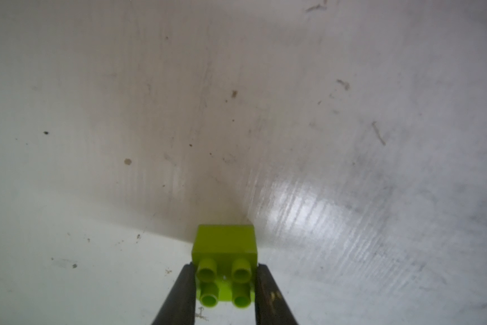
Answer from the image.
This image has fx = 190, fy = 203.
the depth at the end lime green brick?
=> 0.087 m.
what correction lines the end effector up with the end lime green brick? horizontal and vertical
=> 0.000 m to the left, then 0.015 m up.
